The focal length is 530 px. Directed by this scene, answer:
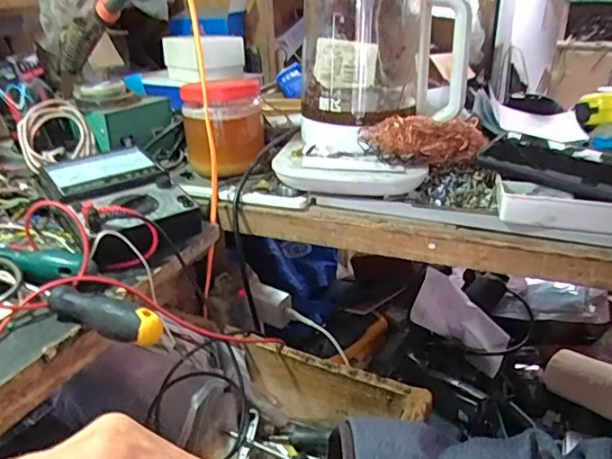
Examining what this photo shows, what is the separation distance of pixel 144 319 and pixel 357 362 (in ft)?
1.804

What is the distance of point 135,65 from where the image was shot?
1.103 metres

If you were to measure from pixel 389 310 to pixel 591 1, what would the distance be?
2009 mm

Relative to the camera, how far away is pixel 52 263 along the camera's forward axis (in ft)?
1.438

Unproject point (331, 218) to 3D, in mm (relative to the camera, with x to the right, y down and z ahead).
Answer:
(26, -11, 536)

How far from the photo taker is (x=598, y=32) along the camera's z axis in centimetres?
233.2

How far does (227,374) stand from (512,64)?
1915mm

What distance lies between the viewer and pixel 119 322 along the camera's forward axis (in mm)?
374

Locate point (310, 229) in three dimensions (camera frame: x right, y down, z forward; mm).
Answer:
(4, 0, 542)

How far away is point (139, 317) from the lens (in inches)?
14.75

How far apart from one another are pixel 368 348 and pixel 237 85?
1.549 feet

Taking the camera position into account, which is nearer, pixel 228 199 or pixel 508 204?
pixel 508 204

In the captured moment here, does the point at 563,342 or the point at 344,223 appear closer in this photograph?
the point at 344,223

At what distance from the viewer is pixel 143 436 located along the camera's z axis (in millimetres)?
264

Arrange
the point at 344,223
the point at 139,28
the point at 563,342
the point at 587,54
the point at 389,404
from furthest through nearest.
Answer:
1. the point at 587,54
2. the point at 139,28
3. the point at 563,342
4. the point at 344,223
5. the point at 389,404

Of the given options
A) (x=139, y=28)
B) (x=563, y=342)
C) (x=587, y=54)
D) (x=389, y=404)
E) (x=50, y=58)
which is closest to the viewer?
(x=389, y=404)

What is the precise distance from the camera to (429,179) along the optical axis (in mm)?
555

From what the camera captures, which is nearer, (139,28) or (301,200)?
(301,200)

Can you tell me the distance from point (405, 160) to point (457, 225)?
9.8 cm

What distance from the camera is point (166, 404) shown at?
48.1 cm

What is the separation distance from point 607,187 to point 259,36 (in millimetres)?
717

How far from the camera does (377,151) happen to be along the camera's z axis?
55.1 centimetres

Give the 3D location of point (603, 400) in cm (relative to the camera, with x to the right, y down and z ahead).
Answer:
(38.6, 22.1, 68.1)
